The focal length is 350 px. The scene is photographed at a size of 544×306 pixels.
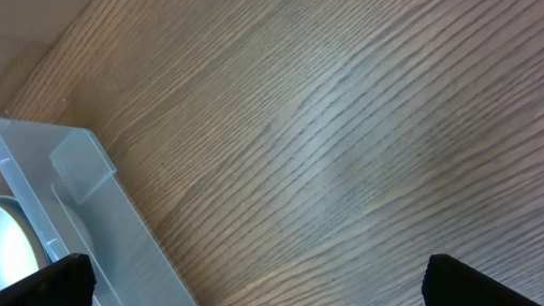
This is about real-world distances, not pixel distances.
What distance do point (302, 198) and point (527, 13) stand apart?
23.5 centimetres

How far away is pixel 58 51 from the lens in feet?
1.37

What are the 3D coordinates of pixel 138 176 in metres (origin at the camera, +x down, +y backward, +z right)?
(0.027, -0.393, -0.153)

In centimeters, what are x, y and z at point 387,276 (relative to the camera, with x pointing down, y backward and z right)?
(11.1, -32.0, 10.4)

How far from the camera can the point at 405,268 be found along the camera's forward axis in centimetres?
31.6

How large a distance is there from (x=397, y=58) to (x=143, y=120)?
0.888 ft

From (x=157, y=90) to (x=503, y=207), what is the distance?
34.5 cm

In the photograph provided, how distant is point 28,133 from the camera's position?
0.31 m

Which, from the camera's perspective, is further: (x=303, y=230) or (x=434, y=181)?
(x=303, y=230)

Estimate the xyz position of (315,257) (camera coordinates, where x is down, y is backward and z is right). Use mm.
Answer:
(100, -339, 42)

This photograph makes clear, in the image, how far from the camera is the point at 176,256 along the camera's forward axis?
1.266 feet

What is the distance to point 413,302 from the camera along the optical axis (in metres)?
0.32

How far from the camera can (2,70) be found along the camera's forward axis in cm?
40.5

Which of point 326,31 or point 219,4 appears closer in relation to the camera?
point 326,31

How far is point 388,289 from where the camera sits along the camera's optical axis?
1.053 ft

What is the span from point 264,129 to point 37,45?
0.30 metres

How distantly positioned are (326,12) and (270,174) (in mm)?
161

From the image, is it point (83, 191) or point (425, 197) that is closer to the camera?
point (425, 197)

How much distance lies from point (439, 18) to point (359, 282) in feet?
0.79

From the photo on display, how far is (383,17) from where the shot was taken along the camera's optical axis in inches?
12.03

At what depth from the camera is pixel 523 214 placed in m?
0.29

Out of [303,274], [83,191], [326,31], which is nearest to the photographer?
[326,31]

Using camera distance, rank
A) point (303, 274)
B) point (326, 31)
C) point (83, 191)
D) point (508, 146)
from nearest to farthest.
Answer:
point (508, 146) < point (326, 31) < point (303, 274) < point (83, 191)
